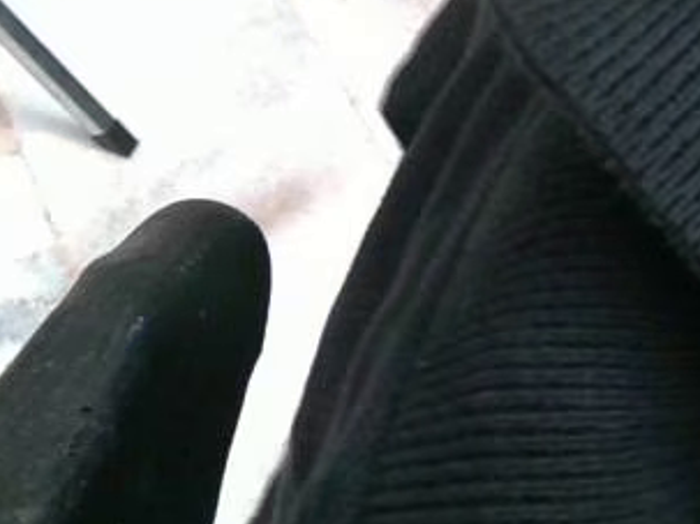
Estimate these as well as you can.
Compare the depth of the ribbed collar located at (x=682, y=130) and the surface at (x=155, y=174); which is closer to the camera?
A: the ribbed collar located at (x=682, y=130)
B: the surface at (x=155, y=174)
Answer: A
In the actual world, the ribbed collar located at (x=682, y=130) is how far from the surface at (x=105, y=340)?
A: 1.2cm
B: 2.3cm
C: 4.5cm
Answer: C
Which is farther away in this picture, the surface at (x=292, y=10) or the surface at (x=105, y=340)?
A: the surface at (x=105, y=340)
B: the surface at (x=292, y=10)
Answer: B
What is the distance between the camera and the surface at (x=160, y=31)?
A: 100.2cm
B: 63.9cm
Answer: A
